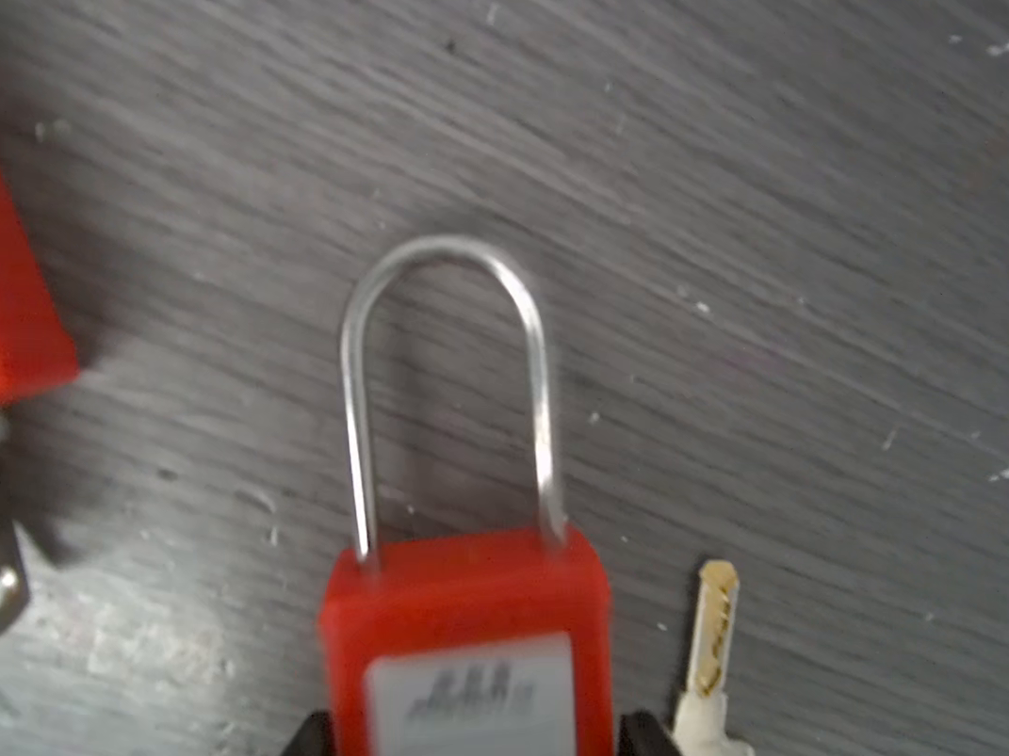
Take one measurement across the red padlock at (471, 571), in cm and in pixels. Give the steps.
Physical size ~ 3.8 cm
Edge pixels: (327, 590), (597, 555)
Size in the image = sqrt((597 - 327)**2 + (590 - 555)**2) = 272 px
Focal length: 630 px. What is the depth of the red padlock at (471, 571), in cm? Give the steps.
Distance from the camera = focal length * physical size / size in the image = 630 * 3.8 / 272 = 8.8 cm
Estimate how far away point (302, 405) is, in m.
0.099
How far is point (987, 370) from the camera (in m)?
0.117
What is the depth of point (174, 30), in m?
0.090
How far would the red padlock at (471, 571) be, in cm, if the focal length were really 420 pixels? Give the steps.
Distance from the camera = focal length * physical size / size in the image = 420 * 3.8 / 272 = 5.9 cm
